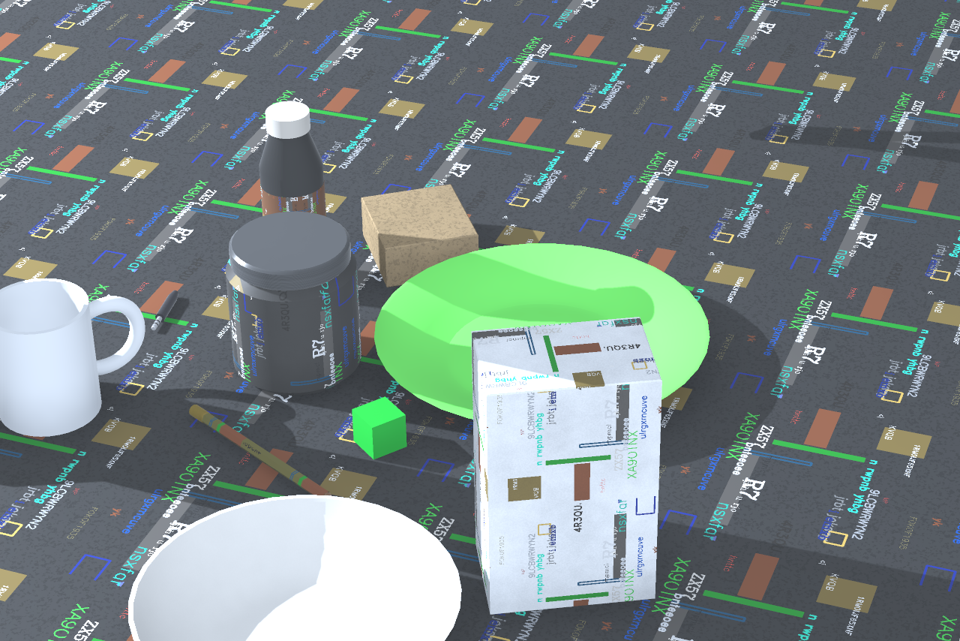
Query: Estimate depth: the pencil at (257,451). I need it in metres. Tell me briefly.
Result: 1.45 m or so.
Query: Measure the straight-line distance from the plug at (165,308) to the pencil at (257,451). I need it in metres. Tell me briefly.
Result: Close to 0.19 m.
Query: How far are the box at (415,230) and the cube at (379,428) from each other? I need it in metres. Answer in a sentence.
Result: It's about 0.23 m.
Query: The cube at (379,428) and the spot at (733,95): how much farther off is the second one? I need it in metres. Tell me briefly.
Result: Around 0.42 m, I think.
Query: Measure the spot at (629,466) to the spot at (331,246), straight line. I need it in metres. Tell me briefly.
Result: Estimated: 0.30 m.
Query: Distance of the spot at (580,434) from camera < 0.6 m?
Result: Nope.
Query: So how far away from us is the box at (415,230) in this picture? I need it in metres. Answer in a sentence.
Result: That's 1.63 m.
